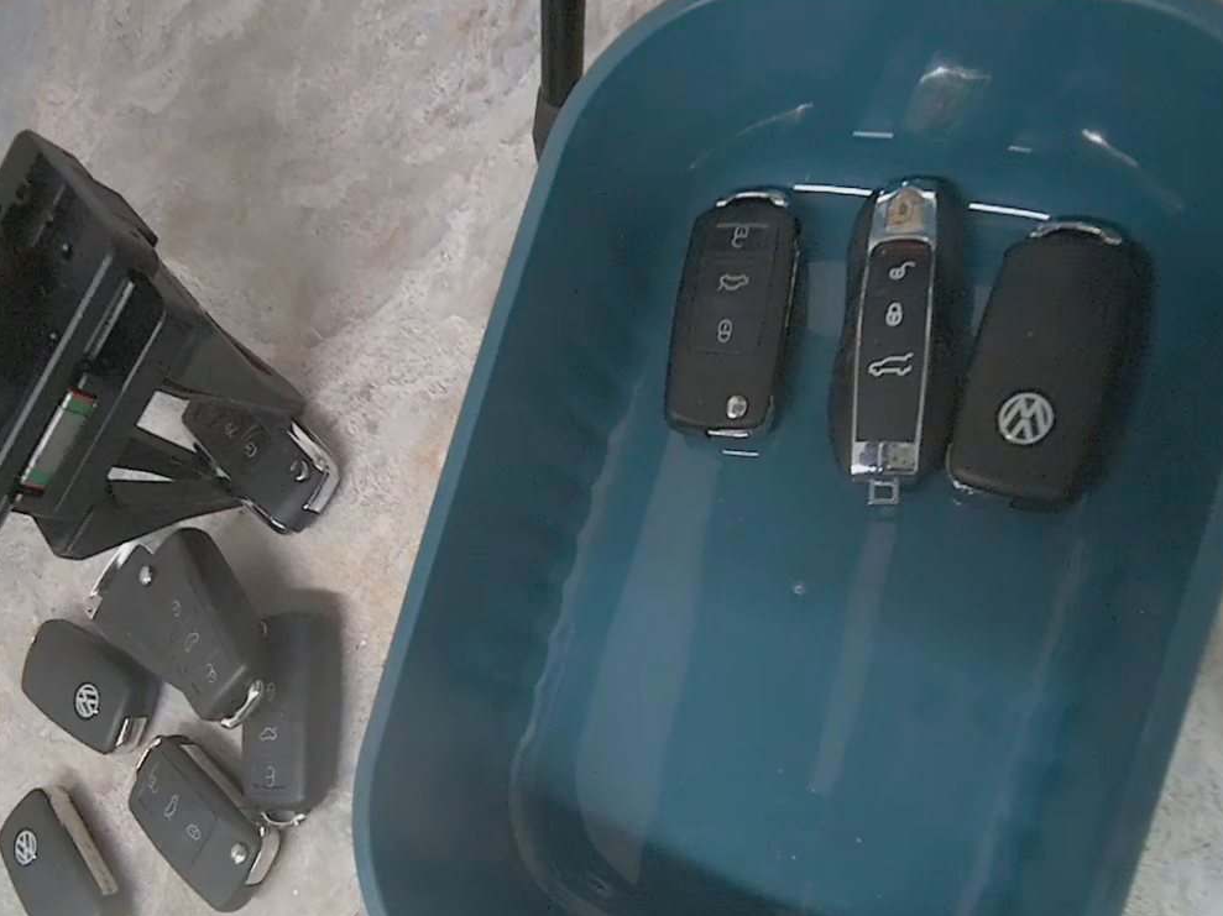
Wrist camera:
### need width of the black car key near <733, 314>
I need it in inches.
1.3 inches

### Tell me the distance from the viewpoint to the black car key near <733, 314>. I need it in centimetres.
24.1 centimetres

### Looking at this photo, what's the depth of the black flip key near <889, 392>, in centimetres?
21.9 centimetres

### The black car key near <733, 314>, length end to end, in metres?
0.069 metres

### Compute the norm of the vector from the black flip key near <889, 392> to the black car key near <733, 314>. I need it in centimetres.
5.1 centimetres

